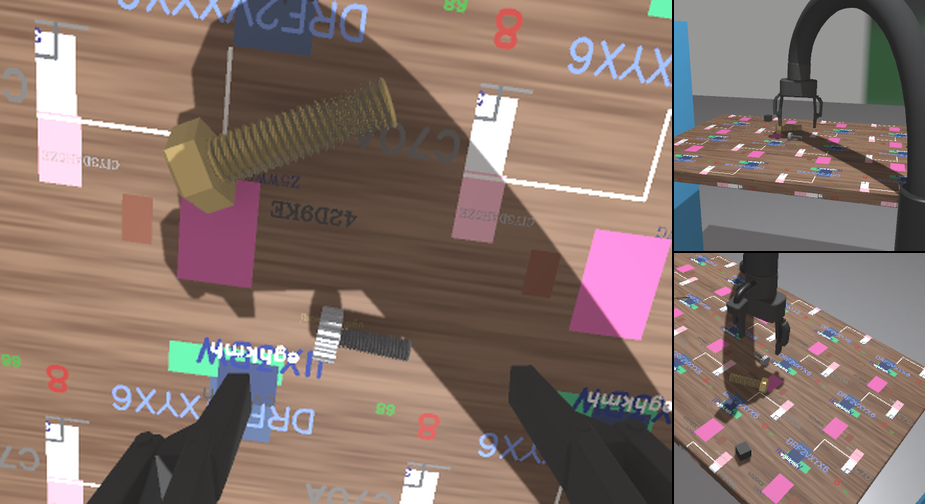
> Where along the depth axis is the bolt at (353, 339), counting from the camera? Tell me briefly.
Roughly 18.7 cm from the viewpoint.
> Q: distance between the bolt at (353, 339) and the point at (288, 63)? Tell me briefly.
11.9 cm
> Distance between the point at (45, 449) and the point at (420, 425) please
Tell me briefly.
About 19.0 cm apart.
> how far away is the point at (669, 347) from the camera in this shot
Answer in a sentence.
Its depth is about 19.7 cm.
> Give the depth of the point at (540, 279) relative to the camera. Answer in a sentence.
The depth is 19.2 cm.
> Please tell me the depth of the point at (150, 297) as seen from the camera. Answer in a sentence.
The camera is 20.4 cm from the point at (150, 297).
